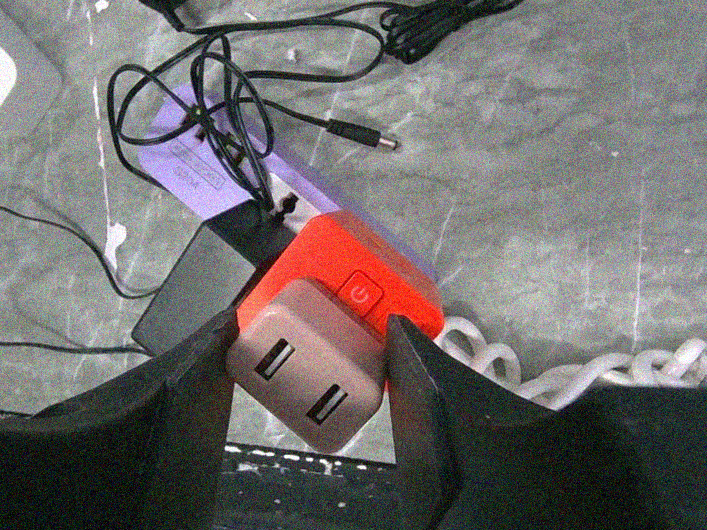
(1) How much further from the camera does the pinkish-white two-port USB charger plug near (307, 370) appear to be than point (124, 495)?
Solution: approximately 5.5 cm
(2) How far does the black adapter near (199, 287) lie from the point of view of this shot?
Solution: approximately 19.6 cm
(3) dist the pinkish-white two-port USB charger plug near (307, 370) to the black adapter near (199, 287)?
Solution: approximately 9.5 cm
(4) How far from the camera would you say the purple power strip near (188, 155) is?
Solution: approximately 23.1 cm
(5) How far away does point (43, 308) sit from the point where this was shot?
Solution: approximately 29.9 cm
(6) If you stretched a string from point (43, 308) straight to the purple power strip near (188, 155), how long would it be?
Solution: approximately 16.0 cm
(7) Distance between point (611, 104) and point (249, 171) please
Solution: approximately 16.9 cm
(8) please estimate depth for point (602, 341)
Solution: approximately 24.2 cm
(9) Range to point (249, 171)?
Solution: approximately 22.7 cm
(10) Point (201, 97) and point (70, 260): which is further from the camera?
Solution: point (70, 260)
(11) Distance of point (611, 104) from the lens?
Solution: approximately 21.9 cm
